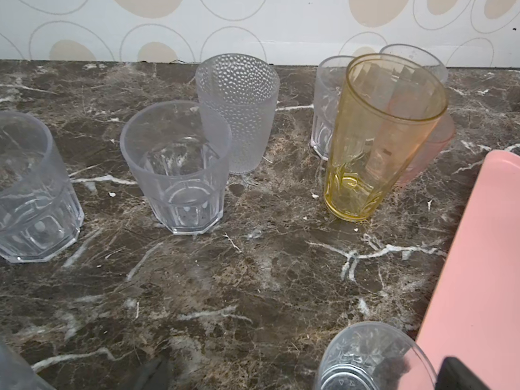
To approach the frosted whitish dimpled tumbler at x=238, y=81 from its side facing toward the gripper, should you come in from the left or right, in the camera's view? right
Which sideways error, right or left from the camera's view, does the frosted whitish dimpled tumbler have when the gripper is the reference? left
